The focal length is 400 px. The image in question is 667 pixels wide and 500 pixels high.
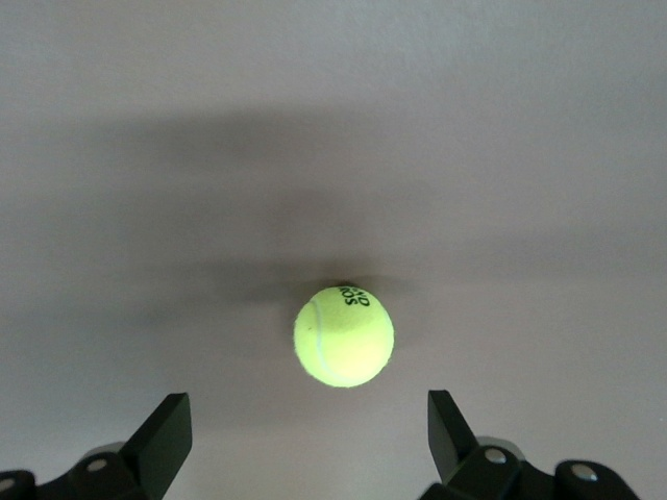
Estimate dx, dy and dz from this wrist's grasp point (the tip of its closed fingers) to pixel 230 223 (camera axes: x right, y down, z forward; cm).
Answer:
(-6.3, -7.9, 11.9)

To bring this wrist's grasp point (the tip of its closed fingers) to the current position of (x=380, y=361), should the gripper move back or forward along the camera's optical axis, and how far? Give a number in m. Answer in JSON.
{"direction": "forward", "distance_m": 0.104}

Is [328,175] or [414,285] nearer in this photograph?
[328,175]

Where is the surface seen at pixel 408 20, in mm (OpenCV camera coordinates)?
(42, -135, 234)

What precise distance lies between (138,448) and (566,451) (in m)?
0.401

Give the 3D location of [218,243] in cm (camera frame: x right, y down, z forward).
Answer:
(-8.4, -0.6, 28.8)

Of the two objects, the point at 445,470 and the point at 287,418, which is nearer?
the point at 445,470

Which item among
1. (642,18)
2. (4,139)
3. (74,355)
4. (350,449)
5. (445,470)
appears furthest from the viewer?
(350,449)

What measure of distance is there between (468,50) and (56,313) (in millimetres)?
347

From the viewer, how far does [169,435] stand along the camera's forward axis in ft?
0.427

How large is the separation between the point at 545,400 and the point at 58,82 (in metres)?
0.437

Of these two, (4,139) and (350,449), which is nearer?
(4,139)

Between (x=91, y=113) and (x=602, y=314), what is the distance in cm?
39.6

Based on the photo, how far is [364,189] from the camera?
0.899 feet

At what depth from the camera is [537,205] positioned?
0.280 meters

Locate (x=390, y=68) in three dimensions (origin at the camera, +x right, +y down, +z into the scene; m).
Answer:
(0.033, -0.111, 0.244)

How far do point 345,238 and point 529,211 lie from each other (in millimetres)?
131

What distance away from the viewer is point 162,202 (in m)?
0.276

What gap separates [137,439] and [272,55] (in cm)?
21.3

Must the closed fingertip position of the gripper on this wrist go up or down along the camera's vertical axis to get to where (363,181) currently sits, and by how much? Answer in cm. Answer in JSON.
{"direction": "up", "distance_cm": 10.7}

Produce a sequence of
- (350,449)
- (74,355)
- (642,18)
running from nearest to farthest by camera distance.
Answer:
(642,18)
(74,355)
(350,449)

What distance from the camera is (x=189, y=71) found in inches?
9.57

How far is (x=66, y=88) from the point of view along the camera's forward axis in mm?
246

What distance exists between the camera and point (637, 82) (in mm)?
249

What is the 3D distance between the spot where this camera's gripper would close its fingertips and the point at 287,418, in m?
0.214

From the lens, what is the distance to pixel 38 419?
0.348 metres

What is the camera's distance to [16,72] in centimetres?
24.2
